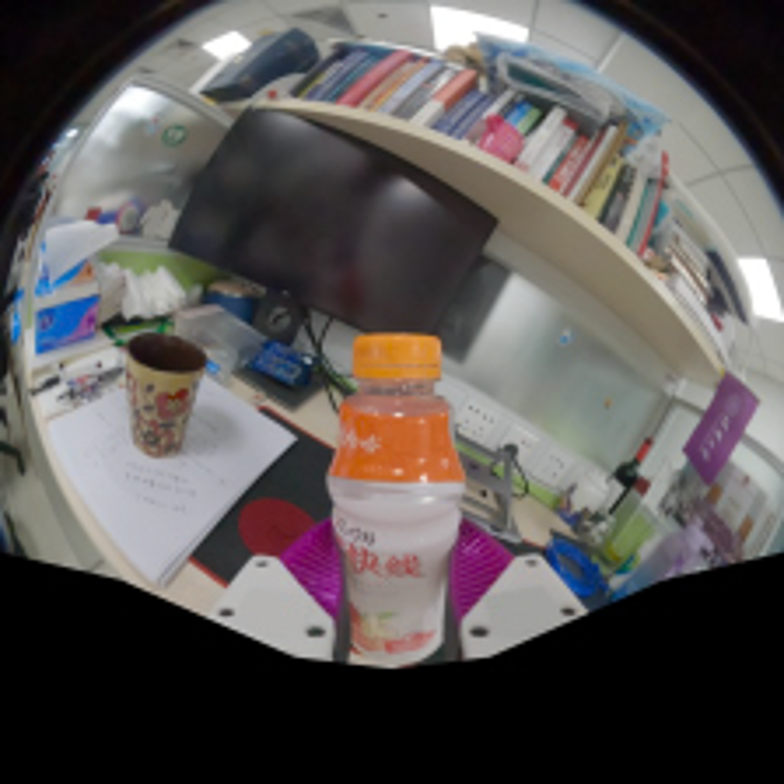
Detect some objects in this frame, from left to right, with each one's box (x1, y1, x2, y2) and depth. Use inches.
brown paper cup: [126, 332, 206, 458], 7.7 in
black computer monitor: [172, 108, 497, 332], 18.7 in
black mouse pad: [189, 410, 332, 584], 12.4 in
book: [581, 154, 623, 220], 13.6 in
dark wine bottle: [609, 438, 654, 514], 22.4 in

